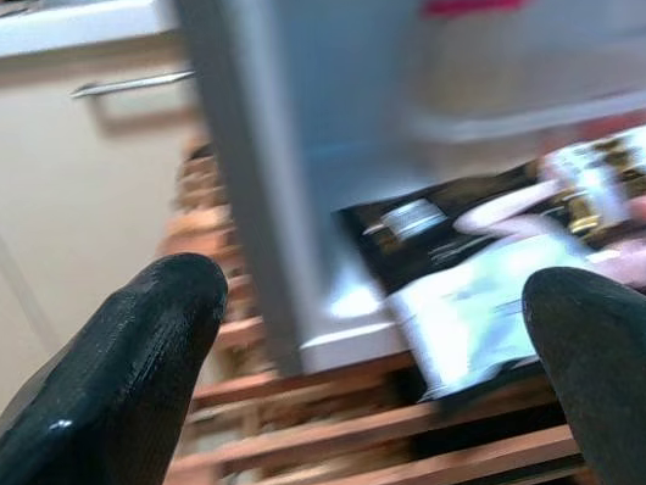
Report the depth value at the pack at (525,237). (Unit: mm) 232mm
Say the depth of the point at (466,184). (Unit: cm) 28.5cm
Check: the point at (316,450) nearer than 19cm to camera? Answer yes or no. no
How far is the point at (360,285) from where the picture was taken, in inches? 10.7in
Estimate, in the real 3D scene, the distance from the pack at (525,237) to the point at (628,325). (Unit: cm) 17.1cm
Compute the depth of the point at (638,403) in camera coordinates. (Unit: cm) 6.7cm
